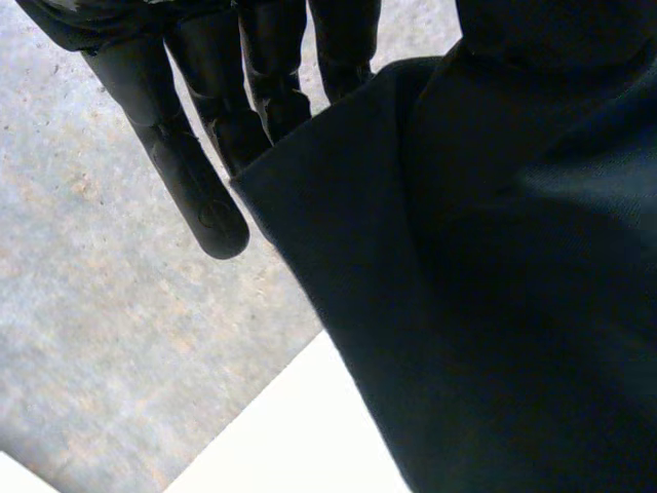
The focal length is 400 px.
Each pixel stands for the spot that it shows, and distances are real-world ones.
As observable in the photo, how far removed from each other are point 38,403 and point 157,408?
6.22 inches

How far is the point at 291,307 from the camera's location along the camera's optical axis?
66.1cm

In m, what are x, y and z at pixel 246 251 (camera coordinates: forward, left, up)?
(0.637, 0.130, -0.002)

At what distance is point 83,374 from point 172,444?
0.560ft

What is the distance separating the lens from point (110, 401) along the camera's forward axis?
1.935 feet

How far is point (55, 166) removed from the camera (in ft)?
1.81

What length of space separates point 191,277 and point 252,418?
0.23 m

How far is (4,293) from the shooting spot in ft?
1.79

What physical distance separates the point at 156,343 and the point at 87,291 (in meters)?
0.12

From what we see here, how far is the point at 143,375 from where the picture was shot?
1.971 ft

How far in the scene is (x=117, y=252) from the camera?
0.58 metres

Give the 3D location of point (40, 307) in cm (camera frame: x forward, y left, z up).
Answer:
(55.8, 40.4, -8.1)

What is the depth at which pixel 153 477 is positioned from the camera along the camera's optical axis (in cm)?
61.3

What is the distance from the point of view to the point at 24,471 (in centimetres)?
55.7

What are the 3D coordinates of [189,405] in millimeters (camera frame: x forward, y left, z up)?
(623, 217, -241)

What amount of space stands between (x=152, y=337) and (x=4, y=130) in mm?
342

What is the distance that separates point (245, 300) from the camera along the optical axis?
0.64 metres

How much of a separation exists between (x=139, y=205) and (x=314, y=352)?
34.6cm
